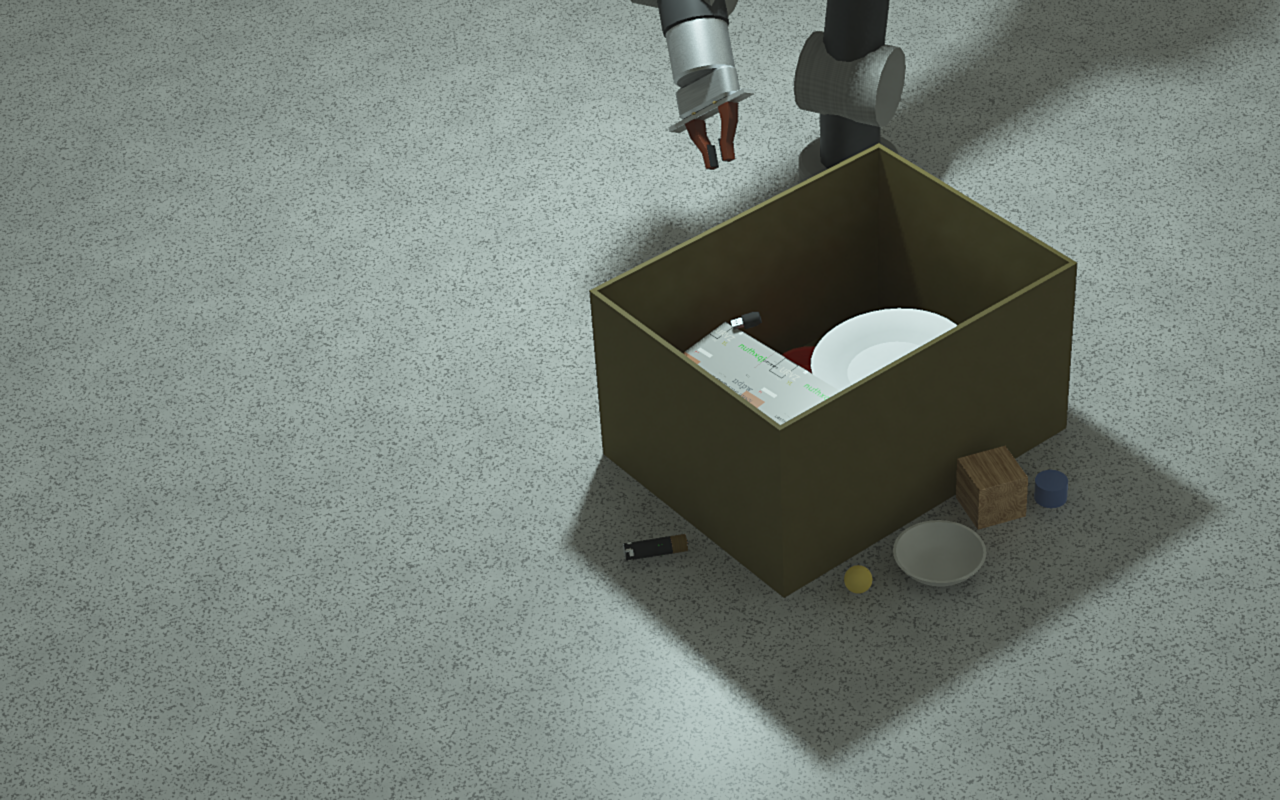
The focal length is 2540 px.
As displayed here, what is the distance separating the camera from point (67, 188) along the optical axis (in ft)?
10.494

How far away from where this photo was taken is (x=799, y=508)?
2494 millimetres

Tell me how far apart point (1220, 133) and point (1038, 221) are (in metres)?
0.299

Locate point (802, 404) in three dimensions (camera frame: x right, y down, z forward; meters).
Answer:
(0.165, 0.005, 2.575)

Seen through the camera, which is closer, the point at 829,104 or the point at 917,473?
the point at 917,473

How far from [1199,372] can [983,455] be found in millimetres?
324

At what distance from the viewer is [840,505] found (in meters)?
2.535

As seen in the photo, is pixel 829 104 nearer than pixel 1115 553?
No

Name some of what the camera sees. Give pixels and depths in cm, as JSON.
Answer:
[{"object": "cylinder", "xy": [1051, 488], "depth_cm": 262.2}, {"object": "battery", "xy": [655, 547], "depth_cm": 259.7}]

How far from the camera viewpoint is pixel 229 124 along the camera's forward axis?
3.294m

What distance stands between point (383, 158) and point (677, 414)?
0.809 metres

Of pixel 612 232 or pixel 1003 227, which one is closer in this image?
pixel 1003 227

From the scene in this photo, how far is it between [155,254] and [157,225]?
62 mm

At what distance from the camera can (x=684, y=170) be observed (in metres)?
3.154

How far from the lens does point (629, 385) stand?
2621 mm

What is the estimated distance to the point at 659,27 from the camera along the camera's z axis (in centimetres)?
342.4

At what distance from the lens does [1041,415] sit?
268.8 cm

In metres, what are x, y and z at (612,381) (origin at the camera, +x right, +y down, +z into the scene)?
(-0.029, -0.019, 2.648)
